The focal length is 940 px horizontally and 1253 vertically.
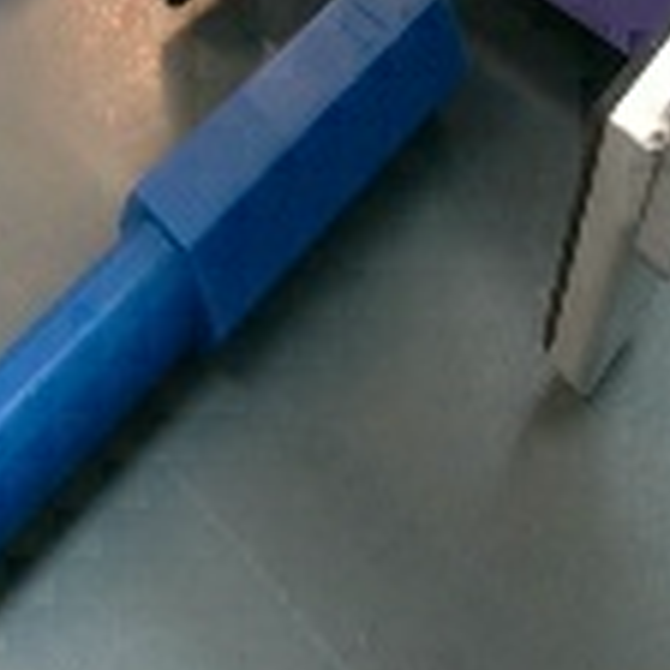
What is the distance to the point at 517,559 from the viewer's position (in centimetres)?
12.5

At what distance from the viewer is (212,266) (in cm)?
12.5

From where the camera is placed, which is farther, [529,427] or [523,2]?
[523,2]

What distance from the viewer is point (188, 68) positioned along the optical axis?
0.17 meters

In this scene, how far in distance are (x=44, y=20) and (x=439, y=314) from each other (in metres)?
0.09

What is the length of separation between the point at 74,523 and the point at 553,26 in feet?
0.35

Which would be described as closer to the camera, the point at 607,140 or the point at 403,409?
the point at 607,140

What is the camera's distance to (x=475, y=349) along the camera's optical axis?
13.9cm

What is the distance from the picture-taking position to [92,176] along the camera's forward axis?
15.4cm

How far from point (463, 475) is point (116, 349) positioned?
4.9 centimetres

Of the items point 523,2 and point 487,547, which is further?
point 523,2

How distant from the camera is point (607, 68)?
0.17 meters

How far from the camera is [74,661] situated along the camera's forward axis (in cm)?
11.7

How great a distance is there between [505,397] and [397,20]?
4.6 cm

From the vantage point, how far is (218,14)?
0.564ft

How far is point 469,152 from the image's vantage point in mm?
157

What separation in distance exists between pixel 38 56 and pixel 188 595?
0.08 metres

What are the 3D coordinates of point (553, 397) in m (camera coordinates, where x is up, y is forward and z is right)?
(-0.007, 0.136, 0.032)

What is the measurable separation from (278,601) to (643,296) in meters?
0.06

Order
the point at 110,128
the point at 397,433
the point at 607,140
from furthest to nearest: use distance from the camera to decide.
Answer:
the point at 110,128 > the point at 397,433 > the point at 607,140

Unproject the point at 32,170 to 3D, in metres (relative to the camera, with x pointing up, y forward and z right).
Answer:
(0.021, 0.154, -0.050)

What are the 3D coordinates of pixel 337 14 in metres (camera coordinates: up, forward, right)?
(0.037, 0.142, 0.000)

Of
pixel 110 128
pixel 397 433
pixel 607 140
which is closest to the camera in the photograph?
pixel 607 140
